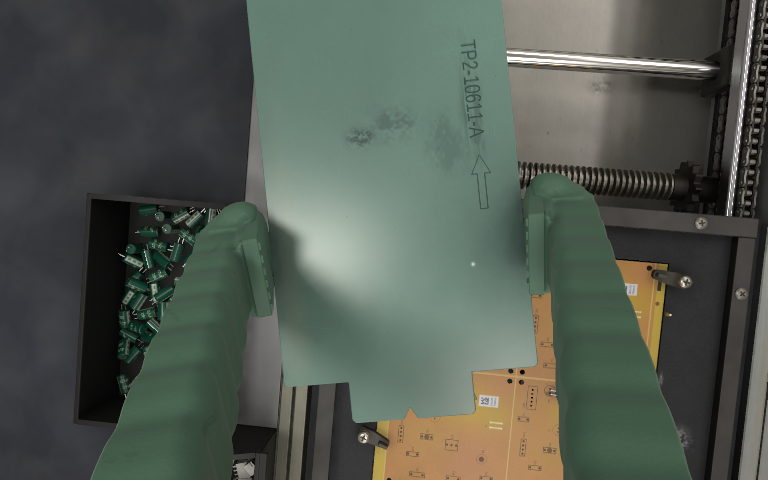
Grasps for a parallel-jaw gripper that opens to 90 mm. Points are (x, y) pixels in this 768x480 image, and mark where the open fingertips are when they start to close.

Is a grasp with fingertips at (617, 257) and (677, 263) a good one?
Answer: No

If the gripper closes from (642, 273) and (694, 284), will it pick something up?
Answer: Yes

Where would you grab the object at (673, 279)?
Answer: [[664, 303], [672, 253]]

